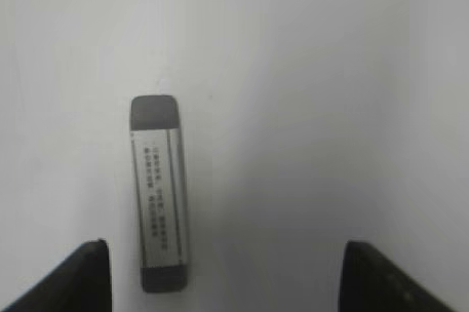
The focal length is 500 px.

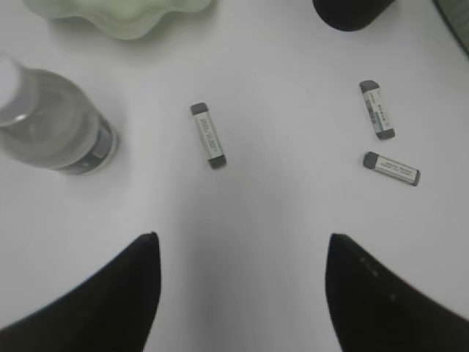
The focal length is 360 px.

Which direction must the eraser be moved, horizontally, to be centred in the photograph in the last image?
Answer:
left
